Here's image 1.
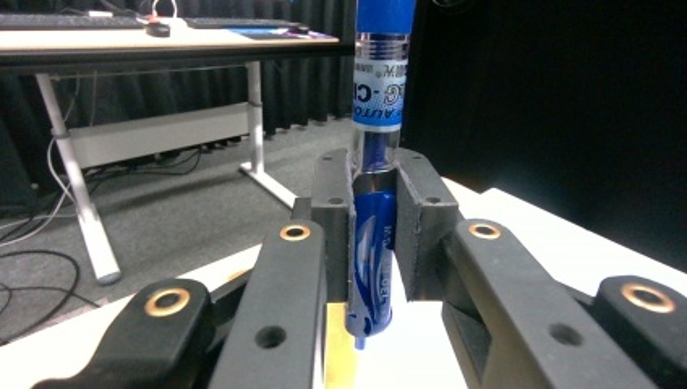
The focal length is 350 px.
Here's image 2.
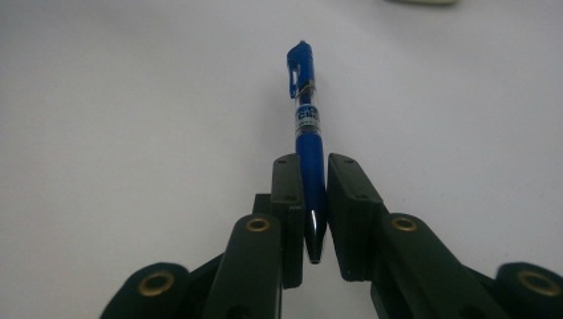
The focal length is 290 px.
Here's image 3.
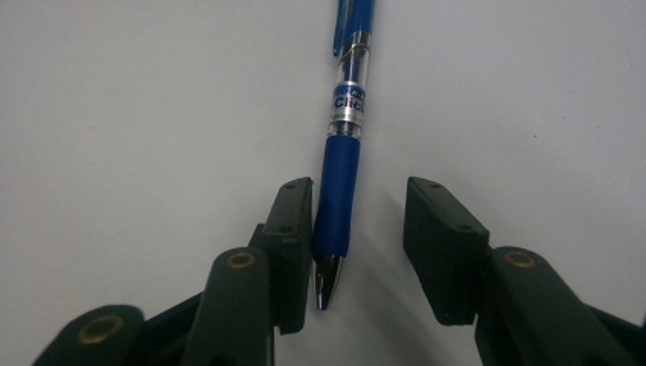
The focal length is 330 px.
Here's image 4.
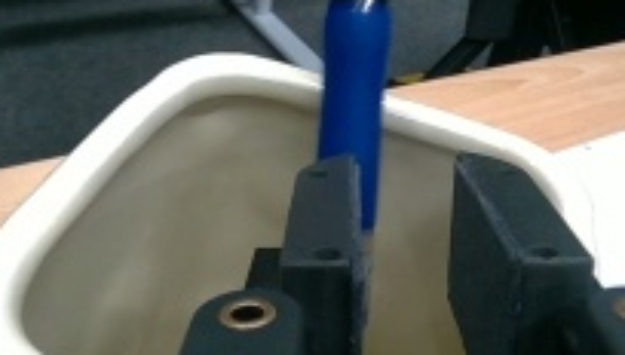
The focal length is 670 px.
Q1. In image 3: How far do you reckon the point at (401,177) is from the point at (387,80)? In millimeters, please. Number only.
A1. 39

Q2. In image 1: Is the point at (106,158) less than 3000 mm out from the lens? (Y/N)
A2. Y

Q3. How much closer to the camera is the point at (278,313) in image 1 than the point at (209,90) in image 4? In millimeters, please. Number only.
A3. 75

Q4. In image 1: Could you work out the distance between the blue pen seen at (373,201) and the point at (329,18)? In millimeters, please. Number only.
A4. 2411

